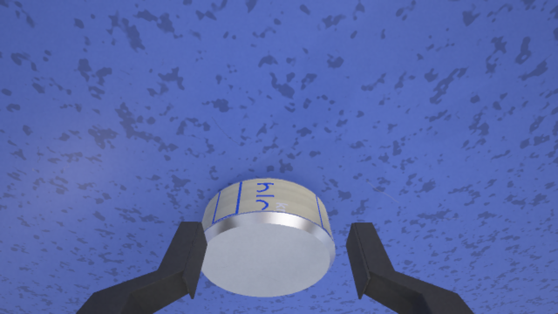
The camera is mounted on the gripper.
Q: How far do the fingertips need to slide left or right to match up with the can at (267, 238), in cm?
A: Left: 0.5 cm.
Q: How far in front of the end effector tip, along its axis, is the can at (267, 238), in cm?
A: 0.7 cm.
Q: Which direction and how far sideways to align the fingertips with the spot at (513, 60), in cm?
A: Right: 11.1 cm.
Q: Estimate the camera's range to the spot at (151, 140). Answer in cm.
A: 13.9 cm.
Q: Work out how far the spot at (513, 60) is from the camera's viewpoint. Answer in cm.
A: 11.9 cm.
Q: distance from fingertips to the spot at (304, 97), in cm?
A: 6.9 cm.
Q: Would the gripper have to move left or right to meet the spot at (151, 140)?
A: Left.
